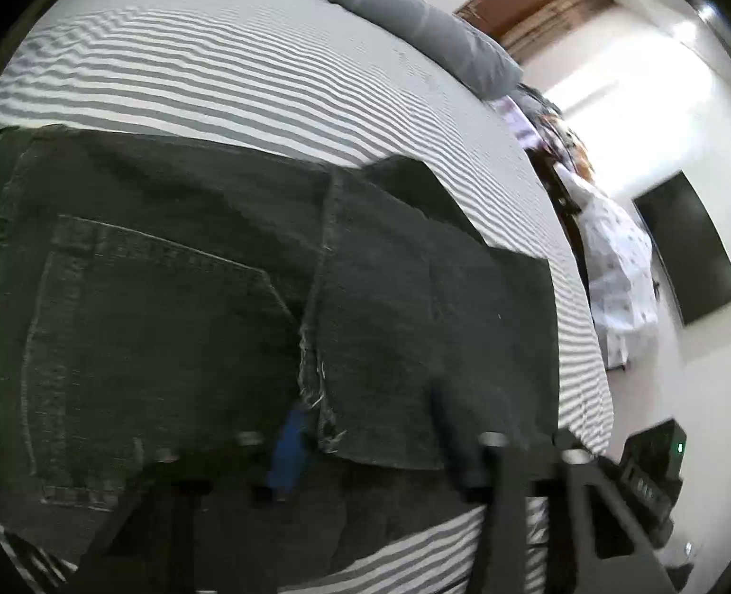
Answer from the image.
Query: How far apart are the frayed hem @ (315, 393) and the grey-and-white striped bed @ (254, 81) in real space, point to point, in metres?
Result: It comes to 0.250 m.
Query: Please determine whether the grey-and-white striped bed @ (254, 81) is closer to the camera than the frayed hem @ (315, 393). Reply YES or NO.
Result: NO
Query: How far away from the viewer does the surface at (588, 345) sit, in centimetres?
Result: It's about 47.8 cm away.
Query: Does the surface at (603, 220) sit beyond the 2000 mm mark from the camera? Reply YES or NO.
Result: NO
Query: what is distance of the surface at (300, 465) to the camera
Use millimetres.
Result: I'd say 112 mm.
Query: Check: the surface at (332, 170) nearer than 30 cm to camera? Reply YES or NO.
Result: YES
